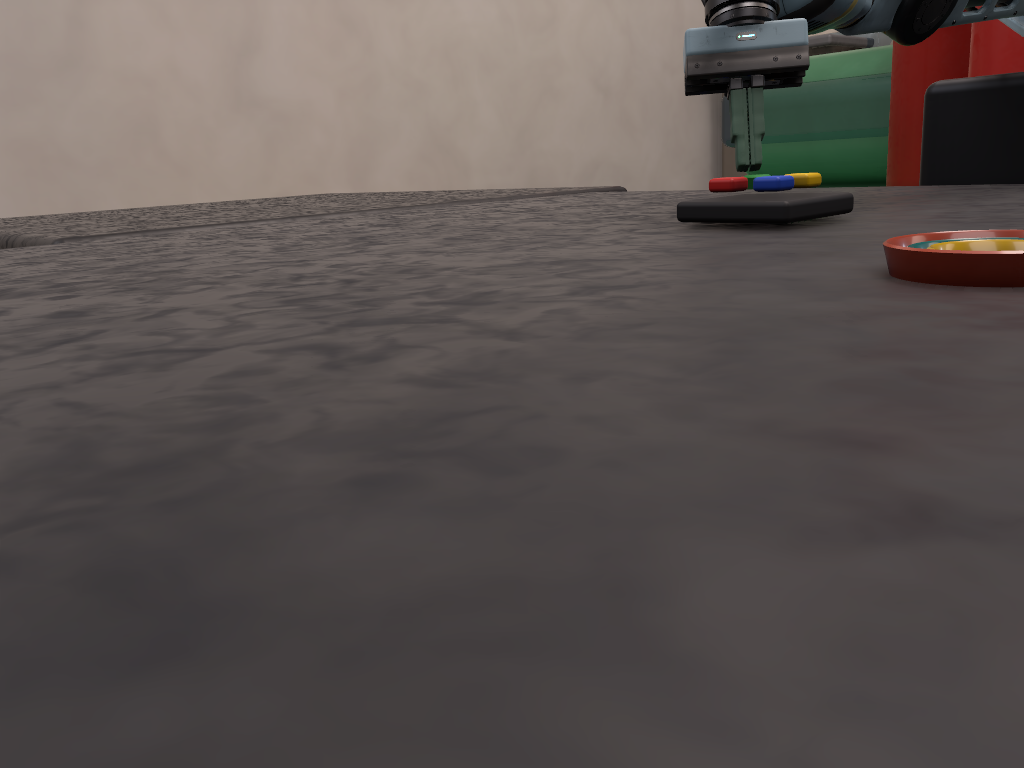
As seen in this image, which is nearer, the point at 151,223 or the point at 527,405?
the point at 527,405

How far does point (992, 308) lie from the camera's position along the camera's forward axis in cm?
33.4

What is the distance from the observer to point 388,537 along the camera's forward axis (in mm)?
159

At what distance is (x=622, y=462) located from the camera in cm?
19.0

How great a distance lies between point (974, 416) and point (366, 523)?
14.5cm

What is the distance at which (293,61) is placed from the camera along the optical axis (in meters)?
3.750

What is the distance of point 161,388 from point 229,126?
3.642 m

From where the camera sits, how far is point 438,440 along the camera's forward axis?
213 mm

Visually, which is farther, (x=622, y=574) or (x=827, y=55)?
(x=827, y=55)

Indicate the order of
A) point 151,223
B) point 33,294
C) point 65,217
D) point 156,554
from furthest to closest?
point 65,217 > point 151,223 > point 33,294 > point 156,554

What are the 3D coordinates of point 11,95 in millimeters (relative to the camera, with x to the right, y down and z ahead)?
(-1758, -1014, 3067)

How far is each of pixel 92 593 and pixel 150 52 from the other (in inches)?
146.10

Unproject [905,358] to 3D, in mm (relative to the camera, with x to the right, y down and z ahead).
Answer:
(120, -8, 266)

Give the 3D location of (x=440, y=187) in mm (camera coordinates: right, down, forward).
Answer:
(-358, -983, 4366)

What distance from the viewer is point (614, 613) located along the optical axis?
0.419 ft

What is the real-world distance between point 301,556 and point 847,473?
4.25 inches

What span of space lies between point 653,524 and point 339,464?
0.078m

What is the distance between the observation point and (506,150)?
4.619 meters

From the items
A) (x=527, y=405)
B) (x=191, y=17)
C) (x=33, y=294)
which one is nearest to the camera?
(x=527, y=405)

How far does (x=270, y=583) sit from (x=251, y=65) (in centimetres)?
388.3

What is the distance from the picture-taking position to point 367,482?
0.187 m

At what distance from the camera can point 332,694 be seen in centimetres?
11.2

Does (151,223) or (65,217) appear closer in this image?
(151,223)
